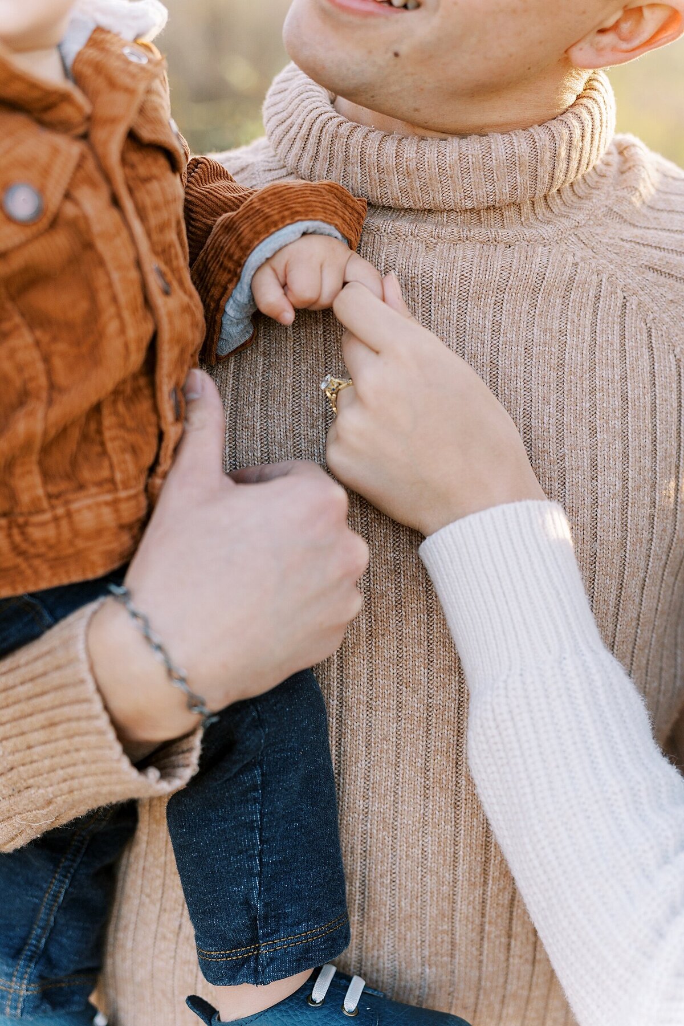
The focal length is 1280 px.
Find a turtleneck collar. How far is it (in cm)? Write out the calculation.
Position in the image: (436, 157)
Edge pixels: (270, 142), (599, 160)
Size in pixels = √((599 − 270)² + (160 − 142)²) = 329 px
Physical size ≈ 16.6 cm
Depth = focal length × physical size ÷ size in pixels = 1280 × 16.6 ÷ 329 = 64.6 cm
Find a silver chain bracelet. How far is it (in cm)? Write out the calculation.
Position in the image: (163, 656)
Edge pixels: (113, 584), (210, 724)
Size in pixels = √((210 − 113)² + (724 − 584)²) = 170 px
Physical size ≈ 6.5 cm
Depth = focal length × physical size ÷ size in pixels = 1280 × 6.5 ÷ 170 = 48.9 cm
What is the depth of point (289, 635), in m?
0.506
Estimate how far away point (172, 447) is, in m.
0.516
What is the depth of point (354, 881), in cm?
60.2
